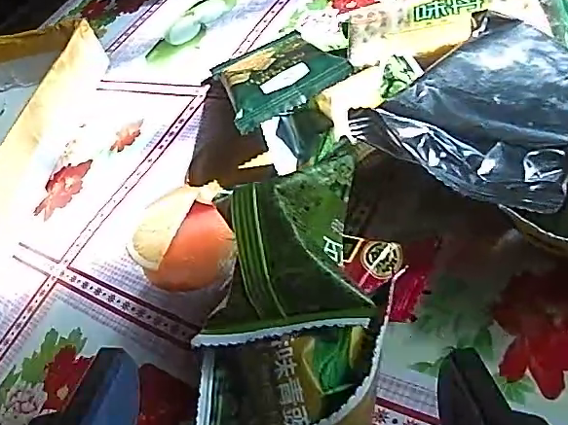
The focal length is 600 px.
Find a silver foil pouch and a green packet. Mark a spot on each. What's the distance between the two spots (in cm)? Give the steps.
Silver foil pouch: pixel (502, 117), depth ≈ 17.9 cm
Green packet: pixel (285, 222), depth ≈ 15.7 cm
Gap in the image plane ≈ 7.5 cm
Depth gap = 17.9 - 15.7 = 2.2 cm
Distance = √(gap in the image plane² + depth gap²) = √(7.5² + 2.2²) = 7.8 cm
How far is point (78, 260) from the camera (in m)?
0.259
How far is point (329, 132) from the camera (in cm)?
21.7
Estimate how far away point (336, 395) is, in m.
0.144
